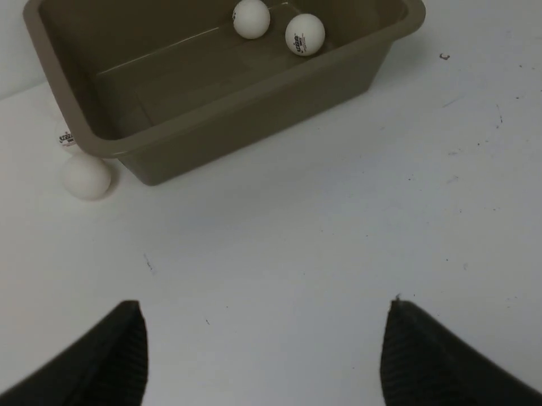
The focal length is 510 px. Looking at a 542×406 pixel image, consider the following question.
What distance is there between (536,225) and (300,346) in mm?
228

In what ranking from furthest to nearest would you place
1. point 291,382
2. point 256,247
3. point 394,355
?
1. point 256,247
2. point 291,382
3. point 394,355

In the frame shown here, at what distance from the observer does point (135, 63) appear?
0.534m

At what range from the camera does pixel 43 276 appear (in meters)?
0.411

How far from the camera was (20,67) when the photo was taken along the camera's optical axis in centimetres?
50.5

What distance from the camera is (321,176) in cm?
46.9

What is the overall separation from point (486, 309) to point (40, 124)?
17.38 inches

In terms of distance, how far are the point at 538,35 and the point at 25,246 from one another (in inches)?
22.70

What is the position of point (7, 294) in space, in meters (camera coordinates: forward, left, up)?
(0.402, 0.211, -0.073)

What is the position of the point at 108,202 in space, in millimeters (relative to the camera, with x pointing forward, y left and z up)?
(453, 146, 0)

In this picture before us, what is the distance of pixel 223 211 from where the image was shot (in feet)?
1.468

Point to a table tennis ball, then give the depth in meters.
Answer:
(86,176), 0.434 meters

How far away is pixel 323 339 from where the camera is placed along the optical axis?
382 mm

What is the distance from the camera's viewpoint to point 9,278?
0.411m

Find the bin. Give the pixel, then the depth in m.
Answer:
(251, 124), 0.439 m

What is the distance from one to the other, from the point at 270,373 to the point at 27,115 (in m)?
0.357

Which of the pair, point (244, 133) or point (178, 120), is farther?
point (244, 133)

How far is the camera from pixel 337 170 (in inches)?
18.65

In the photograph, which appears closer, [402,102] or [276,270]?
[276,270]
